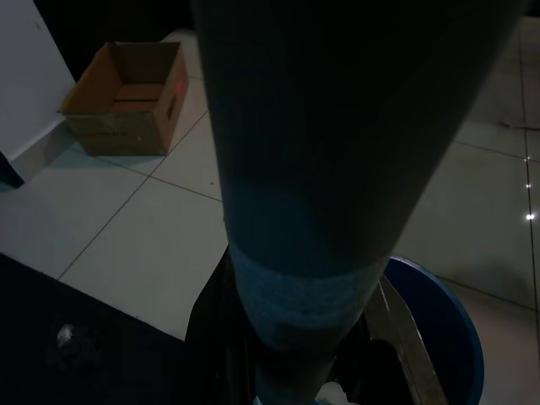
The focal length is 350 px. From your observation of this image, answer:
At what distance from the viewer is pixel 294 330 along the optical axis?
6.1 centimetres

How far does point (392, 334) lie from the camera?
65 mm

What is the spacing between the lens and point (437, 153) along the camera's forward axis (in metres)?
0.048

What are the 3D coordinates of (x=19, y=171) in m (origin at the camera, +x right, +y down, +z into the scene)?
(-0.769, -0.101, 1.025)

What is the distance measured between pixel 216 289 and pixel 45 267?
3.274 feet

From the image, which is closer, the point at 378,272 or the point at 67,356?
the point at 378,272

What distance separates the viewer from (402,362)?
61 mm

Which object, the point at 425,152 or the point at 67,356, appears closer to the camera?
the point at 425,152

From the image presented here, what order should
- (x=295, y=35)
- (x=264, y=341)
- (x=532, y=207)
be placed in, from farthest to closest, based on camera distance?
(x=532, y=207)
(x=264, y=341)
(x=295, y=35)

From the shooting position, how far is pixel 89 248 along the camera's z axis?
2.973 feet

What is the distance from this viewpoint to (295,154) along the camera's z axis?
4.5 cm

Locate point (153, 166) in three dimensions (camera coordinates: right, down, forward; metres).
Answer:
(-0.378, -0.121, 1.082)

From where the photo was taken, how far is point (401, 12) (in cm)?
3.9

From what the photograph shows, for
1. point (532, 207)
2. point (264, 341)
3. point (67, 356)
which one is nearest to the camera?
point (264, 341)

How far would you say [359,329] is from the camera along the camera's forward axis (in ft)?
0.220

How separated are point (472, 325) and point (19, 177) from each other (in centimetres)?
122.3

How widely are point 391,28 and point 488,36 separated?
1.3 cm

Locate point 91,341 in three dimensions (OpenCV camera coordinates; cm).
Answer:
(-40.1, 30.5, 75.0)

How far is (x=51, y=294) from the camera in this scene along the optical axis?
2.709 feet

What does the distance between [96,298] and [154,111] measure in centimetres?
53.3

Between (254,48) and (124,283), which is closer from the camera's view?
(254,48)
